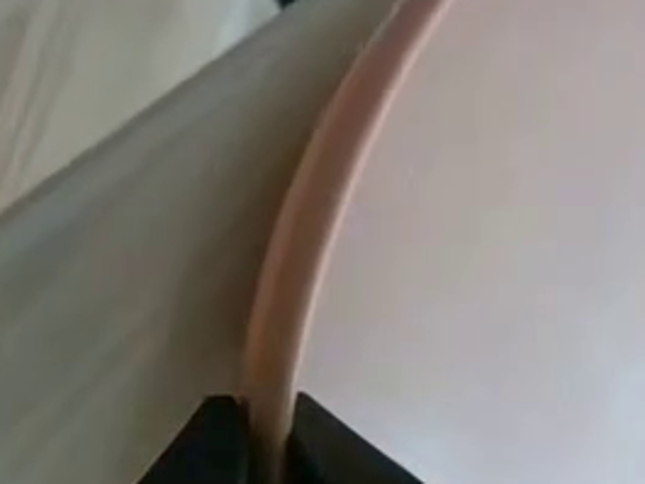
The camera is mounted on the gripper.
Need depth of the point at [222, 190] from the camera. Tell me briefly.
124 millimeters or so.
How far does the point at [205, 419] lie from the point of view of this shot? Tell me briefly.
94 millimeters, roughly.
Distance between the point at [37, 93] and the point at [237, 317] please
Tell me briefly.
Roughly 159 millimeters.
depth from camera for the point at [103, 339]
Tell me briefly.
It's about 113 millimeters away.
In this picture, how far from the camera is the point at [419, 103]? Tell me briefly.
I'd say 128 millimeters.
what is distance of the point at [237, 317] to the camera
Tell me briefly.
Close to 126 millimeters.
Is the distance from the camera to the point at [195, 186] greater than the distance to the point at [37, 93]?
No
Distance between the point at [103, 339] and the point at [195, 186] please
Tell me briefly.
Around 27 millimeters.
